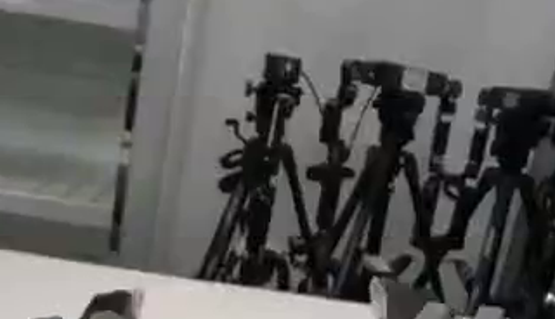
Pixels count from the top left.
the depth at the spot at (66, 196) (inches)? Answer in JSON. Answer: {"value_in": 41.9}
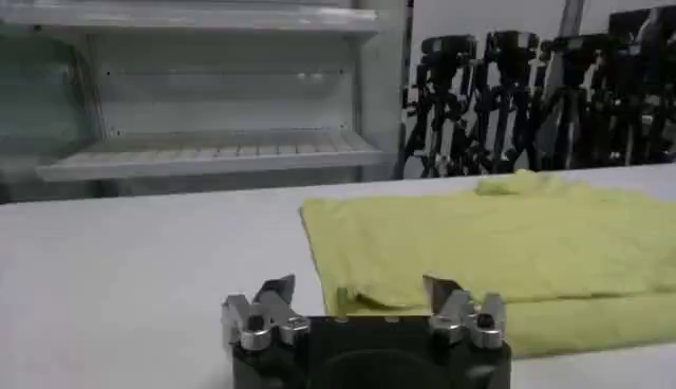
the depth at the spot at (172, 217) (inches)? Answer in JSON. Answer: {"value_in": 17.4}
